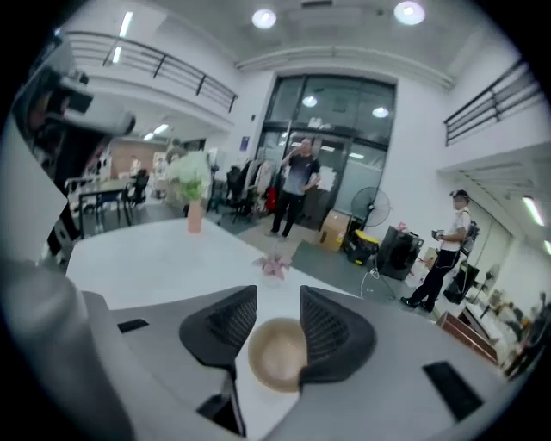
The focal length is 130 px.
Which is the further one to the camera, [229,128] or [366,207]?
[229,128]

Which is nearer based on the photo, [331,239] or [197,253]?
[197,253]

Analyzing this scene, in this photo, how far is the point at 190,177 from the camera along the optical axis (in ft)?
1.179

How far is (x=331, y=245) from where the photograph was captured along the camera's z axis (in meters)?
2.689

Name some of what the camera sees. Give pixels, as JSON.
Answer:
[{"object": "tan bowl", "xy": [274, 353]}]

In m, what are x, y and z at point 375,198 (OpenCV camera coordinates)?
(2.311, -0.606, 2.702)

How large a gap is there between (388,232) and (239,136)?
201.44 inches

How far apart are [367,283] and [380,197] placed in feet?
6.663

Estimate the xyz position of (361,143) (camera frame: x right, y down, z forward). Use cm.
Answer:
(212.8, -209.7, 277.2)

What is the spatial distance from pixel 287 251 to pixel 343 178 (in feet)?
8.025

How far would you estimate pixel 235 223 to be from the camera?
2.901 metres

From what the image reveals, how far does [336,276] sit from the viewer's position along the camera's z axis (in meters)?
1.907

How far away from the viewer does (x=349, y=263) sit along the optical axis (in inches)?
92.58

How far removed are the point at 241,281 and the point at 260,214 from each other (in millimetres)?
3503

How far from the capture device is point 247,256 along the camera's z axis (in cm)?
46.6

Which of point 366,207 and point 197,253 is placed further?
point 366,207

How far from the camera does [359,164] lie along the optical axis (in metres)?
2.920

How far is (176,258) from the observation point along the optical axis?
0.342 meters
